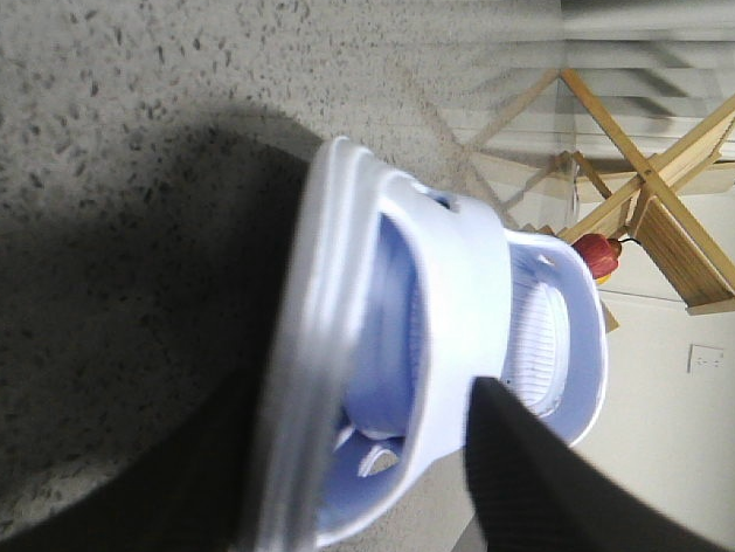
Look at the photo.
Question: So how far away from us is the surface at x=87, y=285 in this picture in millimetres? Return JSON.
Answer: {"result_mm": 115}

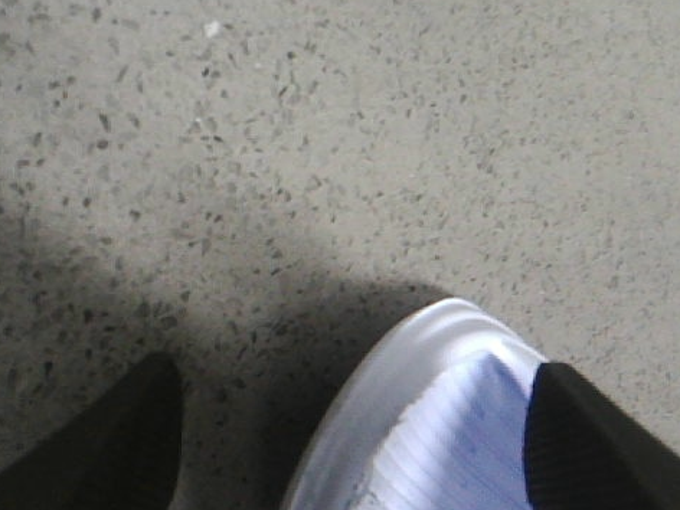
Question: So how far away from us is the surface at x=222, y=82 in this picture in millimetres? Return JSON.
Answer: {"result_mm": 146}

